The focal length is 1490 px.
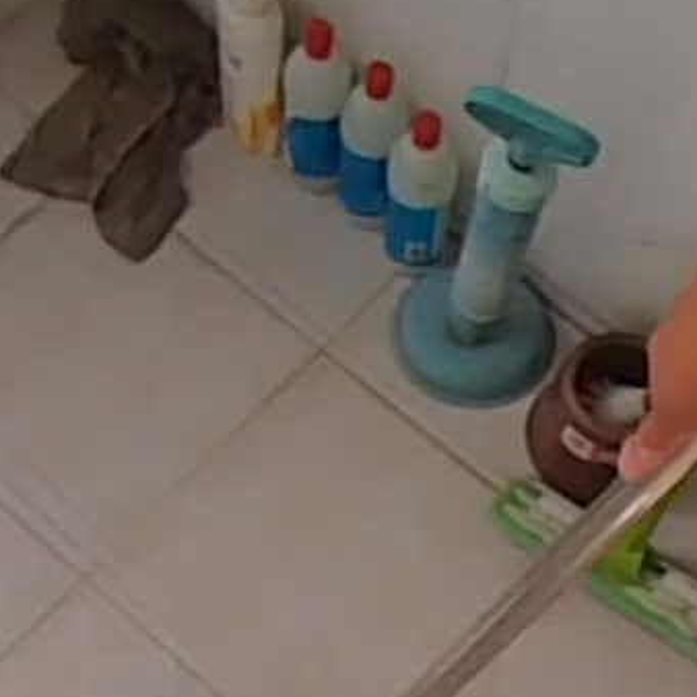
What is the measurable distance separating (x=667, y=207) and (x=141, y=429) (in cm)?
53.1

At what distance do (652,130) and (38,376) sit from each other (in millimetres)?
627

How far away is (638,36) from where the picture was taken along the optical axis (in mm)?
1158

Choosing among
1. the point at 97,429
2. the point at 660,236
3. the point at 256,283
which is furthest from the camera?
the point at 256,283

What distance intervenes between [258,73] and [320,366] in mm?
302

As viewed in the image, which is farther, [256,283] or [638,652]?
[256,283]

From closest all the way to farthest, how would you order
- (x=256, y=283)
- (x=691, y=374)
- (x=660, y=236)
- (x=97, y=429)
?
(x=691, y=374)
(x=660, y=236)
(x=97, y=429)
(x=256, y=283)

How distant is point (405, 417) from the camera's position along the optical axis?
4.793 feet

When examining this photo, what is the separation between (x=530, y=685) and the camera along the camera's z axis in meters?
1.28

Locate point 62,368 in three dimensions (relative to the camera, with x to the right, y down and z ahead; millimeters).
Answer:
(-273, 20, 1461)

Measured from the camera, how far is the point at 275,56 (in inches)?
59.02

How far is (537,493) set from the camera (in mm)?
1370

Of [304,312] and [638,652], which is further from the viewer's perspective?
[304,312]

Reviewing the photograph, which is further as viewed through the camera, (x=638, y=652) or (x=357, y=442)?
(x=357, y=442)

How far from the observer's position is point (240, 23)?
1.47 meters

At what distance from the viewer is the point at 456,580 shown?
1.35 meters

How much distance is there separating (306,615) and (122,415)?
0.26 m

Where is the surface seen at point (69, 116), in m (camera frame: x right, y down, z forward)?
(-0.298, -0.247, 1.639)

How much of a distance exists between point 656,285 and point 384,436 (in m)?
0.30

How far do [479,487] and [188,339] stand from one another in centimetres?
33.3

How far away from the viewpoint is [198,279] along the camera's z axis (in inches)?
61.41

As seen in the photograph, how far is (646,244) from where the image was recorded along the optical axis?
4.285ft

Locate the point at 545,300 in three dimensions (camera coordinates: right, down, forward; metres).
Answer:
(0.201, -0.049, 1.517)
